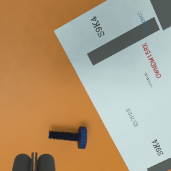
the bolt at (x=71, y=136) z distance from camera: 0.255 m
pixel (x=30, y=129) depth: 0.260 m
the bolt at (x=71, y=136) distance from pixel (x=170, y=42): 0.143 m
pixel (x=133, y=52) observed depth: 0.258 m
pixel (x=46, y=37) observed depth: 0.239 m
pixel (x=170, y=42) observed depth: 0.262 m
farther of pixel (x=134, y=141) and pixel (x=76, y=33): Pixel (x=134, y=141)
